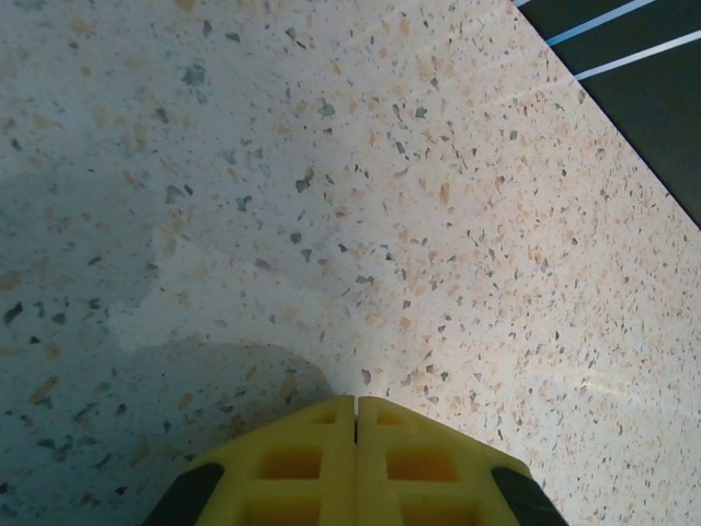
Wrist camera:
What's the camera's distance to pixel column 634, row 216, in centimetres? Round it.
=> 17
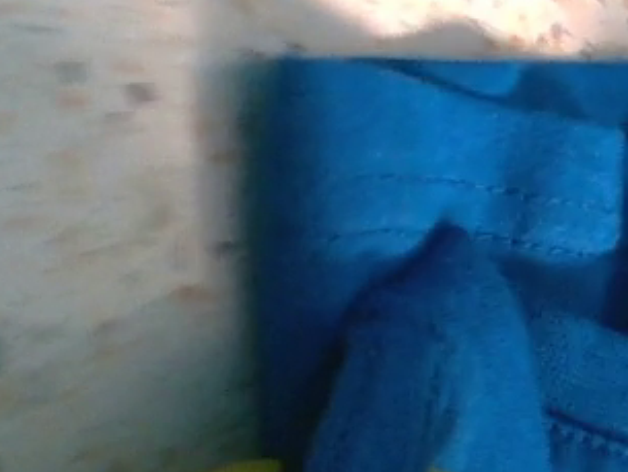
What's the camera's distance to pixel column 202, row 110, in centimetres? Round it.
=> 9
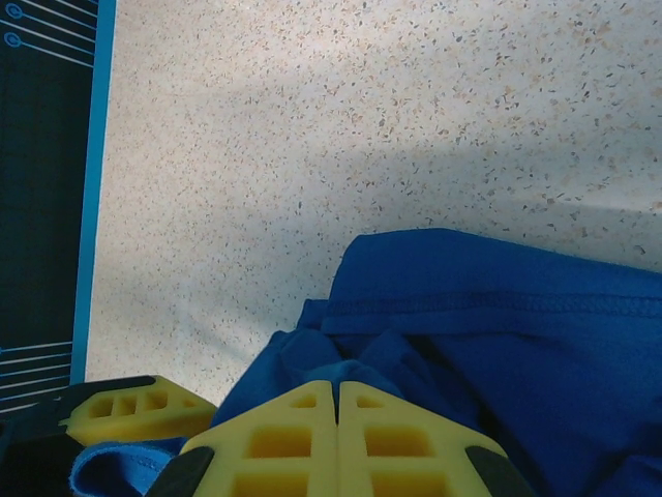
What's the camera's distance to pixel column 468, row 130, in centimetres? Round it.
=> 22
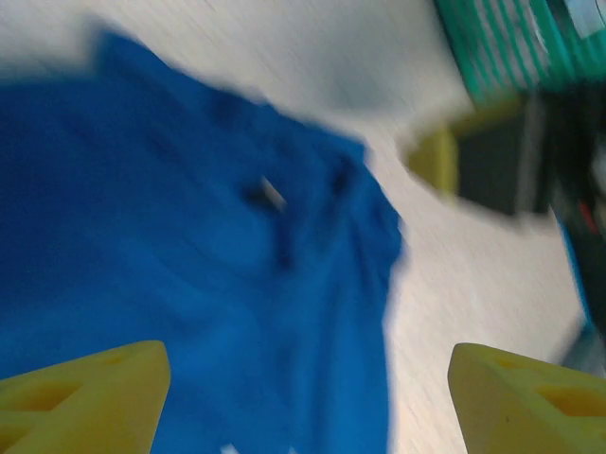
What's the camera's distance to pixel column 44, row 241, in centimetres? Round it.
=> 16
